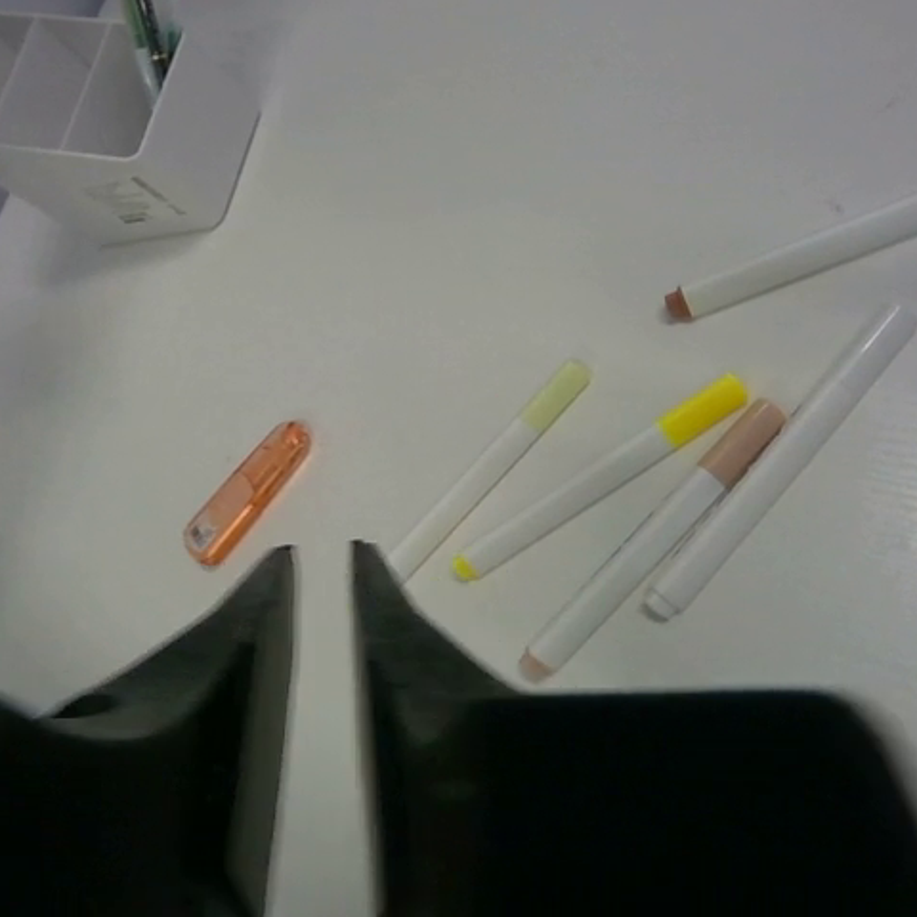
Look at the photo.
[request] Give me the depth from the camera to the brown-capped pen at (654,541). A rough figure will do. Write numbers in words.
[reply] twenty-five centimetres
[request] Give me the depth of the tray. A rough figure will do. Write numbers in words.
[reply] forty-four centimetres
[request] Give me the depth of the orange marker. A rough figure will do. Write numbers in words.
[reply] thirty-seven centimetres
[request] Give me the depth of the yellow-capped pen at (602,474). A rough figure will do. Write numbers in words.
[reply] twenty-seven centimetres
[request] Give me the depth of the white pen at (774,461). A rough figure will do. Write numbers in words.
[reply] twenty-four centimetres
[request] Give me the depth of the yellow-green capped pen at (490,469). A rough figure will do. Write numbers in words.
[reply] thirty centimetres
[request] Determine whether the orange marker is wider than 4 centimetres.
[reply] no
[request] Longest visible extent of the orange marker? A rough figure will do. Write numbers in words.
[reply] eight centimetres
